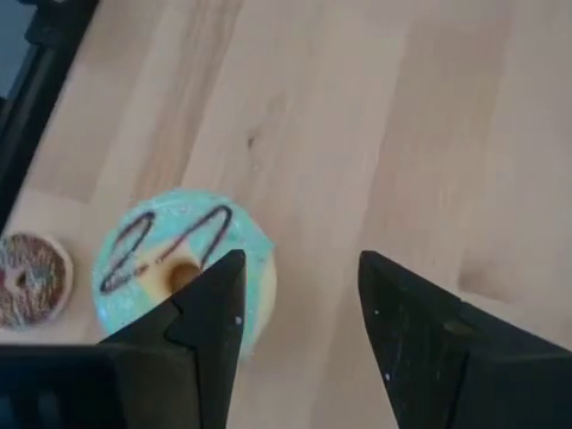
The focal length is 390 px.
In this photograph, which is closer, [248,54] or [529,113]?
[529,113]

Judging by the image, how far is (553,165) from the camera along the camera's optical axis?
0.604 feet

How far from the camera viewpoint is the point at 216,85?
0.699ft

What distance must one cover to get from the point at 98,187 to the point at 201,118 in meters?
0.068

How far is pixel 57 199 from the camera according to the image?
0.207 metres

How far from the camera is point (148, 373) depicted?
43 millimetres

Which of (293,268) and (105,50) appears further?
(105,50)

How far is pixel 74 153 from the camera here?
0.699ft

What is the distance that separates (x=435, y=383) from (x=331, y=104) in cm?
15.8

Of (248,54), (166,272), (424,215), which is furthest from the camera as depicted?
(248,54)

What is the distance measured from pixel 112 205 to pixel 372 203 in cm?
13.5

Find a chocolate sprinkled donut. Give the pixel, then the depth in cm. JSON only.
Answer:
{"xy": [23, 280], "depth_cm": 18.0}

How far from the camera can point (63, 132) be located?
21.7 centimetres

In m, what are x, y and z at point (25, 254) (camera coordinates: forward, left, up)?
(0.182, 0.128, -0.020)

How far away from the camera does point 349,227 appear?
18.7 cm

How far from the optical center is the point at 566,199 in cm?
18.0

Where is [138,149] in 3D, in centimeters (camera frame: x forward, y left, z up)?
(20.9, 8.1, 3.6)

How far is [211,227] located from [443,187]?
11.0 centimetres

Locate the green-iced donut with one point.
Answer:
[185,273]
